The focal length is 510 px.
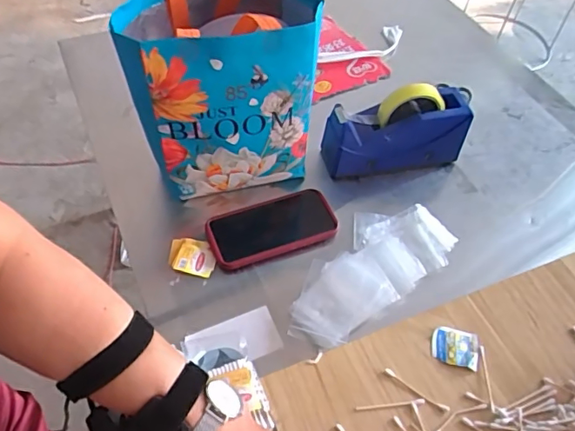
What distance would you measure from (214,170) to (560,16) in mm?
1845

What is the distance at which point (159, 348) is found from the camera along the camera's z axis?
373 millimetres

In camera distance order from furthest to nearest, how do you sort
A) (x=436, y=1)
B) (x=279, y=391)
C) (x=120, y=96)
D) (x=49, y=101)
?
(x=49, y=101) > (x=436, y=1) > (x=120, y=96) > (x=279, y=391)

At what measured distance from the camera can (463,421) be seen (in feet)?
1.66

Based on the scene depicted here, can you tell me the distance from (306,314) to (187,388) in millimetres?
266

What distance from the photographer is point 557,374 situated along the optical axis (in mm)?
544

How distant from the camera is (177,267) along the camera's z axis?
65.8 cm

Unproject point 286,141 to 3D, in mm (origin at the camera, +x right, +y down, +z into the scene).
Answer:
(-1, -100, 690)

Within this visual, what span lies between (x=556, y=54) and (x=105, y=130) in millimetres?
1770

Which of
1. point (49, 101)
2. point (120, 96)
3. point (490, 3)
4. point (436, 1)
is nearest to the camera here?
point (120, 96)

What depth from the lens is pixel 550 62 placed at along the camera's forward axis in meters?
1.90

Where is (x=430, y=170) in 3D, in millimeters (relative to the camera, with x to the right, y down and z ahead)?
(221, -69, 795)

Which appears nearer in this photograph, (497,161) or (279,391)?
(279,391)

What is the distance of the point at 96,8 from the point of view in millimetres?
1873

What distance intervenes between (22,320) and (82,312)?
0.132 ft

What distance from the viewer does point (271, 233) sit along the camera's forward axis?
84.7 cm

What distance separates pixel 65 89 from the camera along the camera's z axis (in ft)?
5.05

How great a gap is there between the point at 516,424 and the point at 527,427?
1.0 cm

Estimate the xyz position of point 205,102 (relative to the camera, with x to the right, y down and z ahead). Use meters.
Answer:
(-0.097, -0.134, 0.606)

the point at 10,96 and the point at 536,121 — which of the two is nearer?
the point at 536,121

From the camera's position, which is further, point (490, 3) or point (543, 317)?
point (490, 3)

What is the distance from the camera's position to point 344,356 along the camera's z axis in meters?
0.53

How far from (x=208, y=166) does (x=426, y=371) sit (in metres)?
0.37
